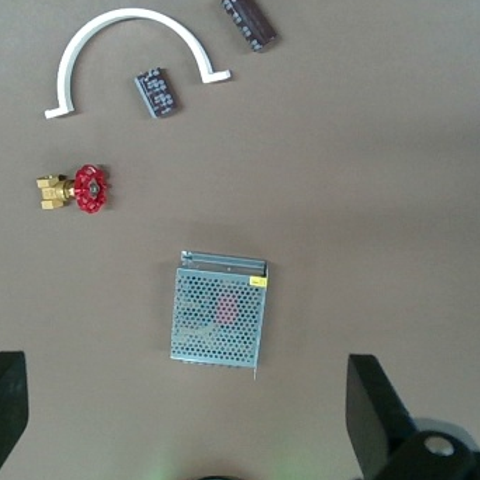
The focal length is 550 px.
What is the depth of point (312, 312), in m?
0.628
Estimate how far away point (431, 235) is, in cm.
60.1
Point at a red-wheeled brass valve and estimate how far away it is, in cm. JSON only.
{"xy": [86, 190], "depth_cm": 57.4}
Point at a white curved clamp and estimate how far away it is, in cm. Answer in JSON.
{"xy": [121, 14], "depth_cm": 55.3}
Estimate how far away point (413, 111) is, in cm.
57.5
